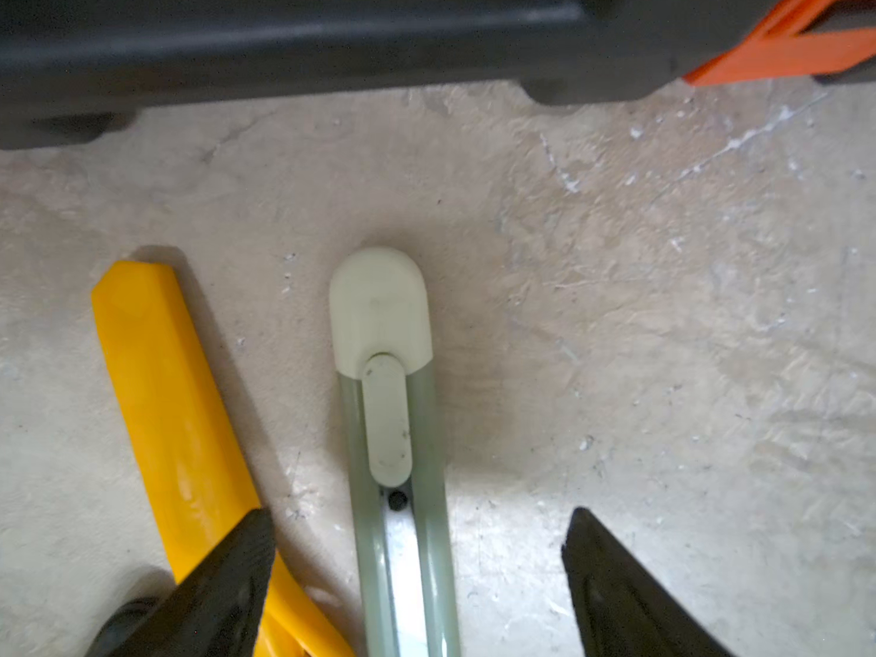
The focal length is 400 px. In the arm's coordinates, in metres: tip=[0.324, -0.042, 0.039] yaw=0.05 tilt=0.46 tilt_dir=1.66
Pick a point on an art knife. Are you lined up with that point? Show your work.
Art knife: at (387, 403)
Going straight down, the gripper lands at: (424, 505)
Offset right in the image ~ -0.010 m
Offset up in the image ~ 0.028 m
Image right, in the arm's axes = (cos(yaw), sin(yaw)) = (cos(0.05), sin(0.05)) = (0.999, 0.050)
Image up, in the arm's axes = (-sin(yaw), cos(yaw)) = (-0.050, 0.999)
Move = offset right * image right + offset up * image up = -0.010 * (0.999, 0.050) + 0.028 * (-0.050, 0.999) = (-0.011, 0.027) m
Target = tip + move = (0.324, -0.042) + (-0.011, 0.027) = (0.313, -0.015) m
Distance to move = sqrt((-0.011)**2 + 0.027**2) = 0.029 m
Lined up (within 0.02 m)? 0.029 >= 0.02, so no
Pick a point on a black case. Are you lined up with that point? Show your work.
Black case: at (289, 36)
Going straight down, the gripper lands at: (424, 505)
Offset right in the image ~ -0.022 m
Offset up in the image ~ 0.096 m
Image right, in the arm's axes = (cos(yaw), sin(yaw)) = (cos(0.05), sin(0.05)) = (0.999, 0.050)
Image up, in the arm's axes = (-sin(yaw), cos(yaw)) = (-0.050, 0.999)
Move = offset right * image right + offset up * image up = -0.022 * (0.999, 0.050) + 0.096 * (-0.050, 0.999) = (-0.027, 0.095) m
Target = tip + move = (0.324, -0.042) + (-0.027, 0.095) = (0.297, 0.053) m
Distance to move = sqrt((-0.027)**2 + 0.095**2) = 0.099 m
Lined up (within 0.02 m)? 0.099 >= 0.02, so no
